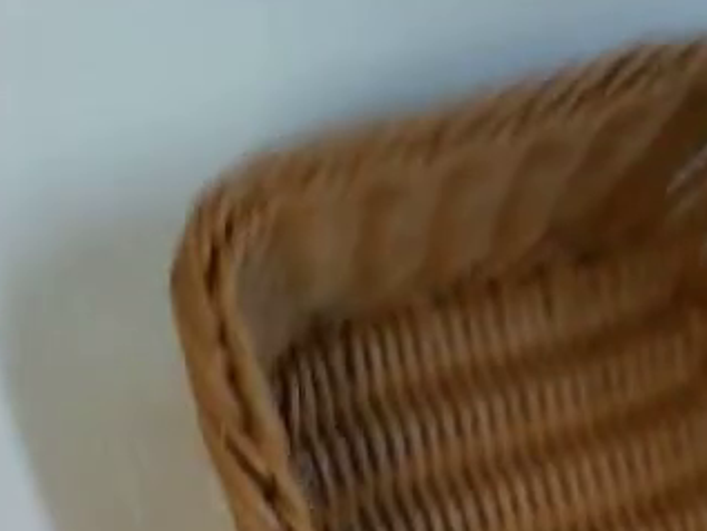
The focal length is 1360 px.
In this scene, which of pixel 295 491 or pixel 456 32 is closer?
pixel 295 491

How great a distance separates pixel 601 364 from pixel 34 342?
0.161 meters

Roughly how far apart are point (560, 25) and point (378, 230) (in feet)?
0.393

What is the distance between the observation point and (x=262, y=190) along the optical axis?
31.8 centimetres

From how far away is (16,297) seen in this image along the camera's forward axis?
34.9 cm

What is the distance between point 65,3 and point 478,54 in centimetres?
12.3

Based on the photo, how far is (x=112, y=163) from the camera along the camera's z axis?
368 millimetres

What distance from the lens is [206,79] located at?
38.4 centimetres

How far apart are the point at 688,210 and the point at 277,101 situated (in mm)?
123

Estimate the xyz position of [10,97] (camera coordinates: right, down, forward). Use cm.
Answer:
(-9.1, -4.5, 36.3)

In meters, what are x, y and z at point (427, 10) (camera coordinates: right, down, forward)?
(0.022, -0.075, 0.415)

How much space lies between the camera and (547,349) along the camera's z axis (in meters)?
0.392

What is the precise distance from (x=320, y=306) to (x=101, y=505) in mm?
77

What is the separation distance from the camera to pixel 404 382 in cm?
37.2

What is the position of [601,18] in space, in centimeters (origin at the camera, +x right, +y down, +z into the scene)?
(7.6, -7.6, 43.7)

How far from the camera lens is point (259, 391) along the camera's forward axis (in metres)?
0.304

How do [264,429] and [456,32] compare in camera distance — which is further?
[456,32]

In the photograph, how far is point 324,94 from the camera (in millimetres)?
396

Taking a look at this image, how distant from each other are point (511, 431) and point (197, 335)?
11.3cm

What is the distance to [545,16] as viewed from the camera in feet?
1.410
